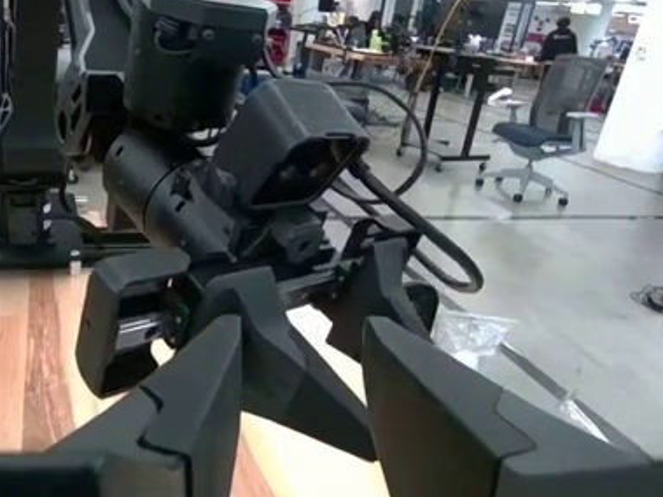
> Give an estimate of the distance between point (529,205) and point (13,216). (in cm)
I'd say 436.5 cm.
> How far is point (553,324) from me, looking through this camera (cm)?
It's roughly 277.1 cm from the lens.
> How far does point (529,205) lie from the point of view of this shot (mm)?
4529 mm or so.
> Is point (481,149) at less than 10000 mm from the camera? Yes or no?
Yes.
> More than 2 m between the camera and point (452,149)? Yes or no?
Yes.
